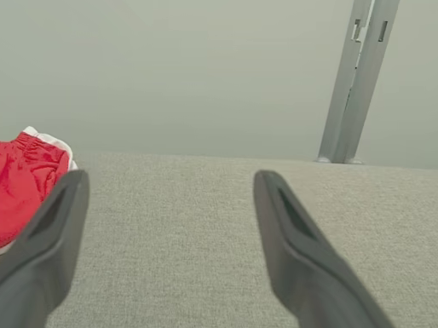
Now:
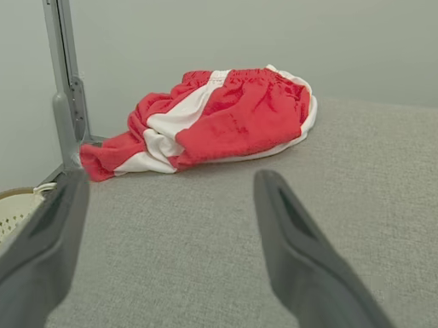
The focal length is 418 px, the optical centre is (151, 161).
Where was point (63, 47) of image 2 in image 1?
out of view
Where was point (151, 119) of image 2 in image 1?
out of view
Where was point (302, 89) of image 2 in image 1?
[63, 154]
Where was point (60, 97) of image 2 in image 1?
out of view
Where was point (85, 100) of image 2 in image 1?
out of view
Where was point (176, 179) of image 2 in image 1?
out of view
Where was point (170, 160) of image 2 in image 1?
out of view
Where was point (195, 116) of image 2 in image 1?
out of view
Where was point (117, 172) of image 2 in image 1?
out of view
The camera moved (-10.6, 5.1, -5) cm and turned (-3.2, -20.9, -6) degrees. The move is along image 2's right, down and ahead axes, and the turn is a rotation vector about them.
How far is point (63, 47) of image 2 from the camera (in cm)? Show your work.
In image 1: out of view, so can't triangulate
Depth by eye ~ 98.6 cm
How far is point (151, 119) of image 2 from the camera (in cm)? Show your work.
In image 1: out of view, so can't triangulate
Depth by eye ~ 40.4 cm
